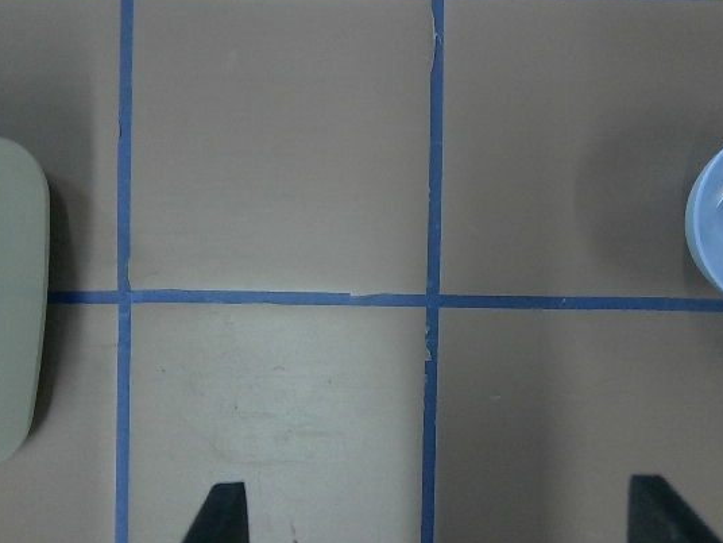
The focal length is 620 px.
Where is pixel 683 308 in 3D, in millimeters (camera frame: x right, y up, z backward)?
(248, -29, -472)

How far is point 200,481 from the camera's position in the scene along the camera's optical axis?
49.8cm

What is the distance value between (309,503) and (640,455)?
26.0 cm

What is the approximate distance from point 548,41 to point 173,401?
0.40 metres

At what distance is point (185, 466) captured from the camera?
1.635 feet

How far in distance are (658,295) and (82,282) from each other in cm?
44.8

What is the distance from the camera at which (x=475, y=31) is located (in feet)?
1.55

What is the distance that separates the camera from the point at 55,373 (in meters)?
0.50

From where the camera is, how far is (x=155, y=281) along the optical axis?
49.5 centimetres

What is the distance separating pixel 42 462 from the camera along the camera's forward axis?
50.5 cm

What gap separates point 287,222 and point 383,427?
6.94 inches

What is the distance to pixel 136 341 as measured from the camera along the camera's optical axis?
497mm

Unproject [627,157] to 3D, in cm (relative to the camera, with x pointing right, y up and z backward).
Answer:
(20.5, 8.8, -47.0)

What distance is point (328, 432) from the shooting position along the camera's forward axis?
0.49 metres

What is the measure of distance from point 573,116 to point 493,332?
0.18 m

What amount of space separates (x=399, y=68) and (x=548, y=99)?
0.12 m

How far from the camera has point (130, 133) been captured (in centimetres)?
49.2

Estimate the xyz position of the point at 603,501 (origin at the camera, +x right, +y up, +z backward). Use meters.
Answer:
(0.189, -0.179, -0.480)
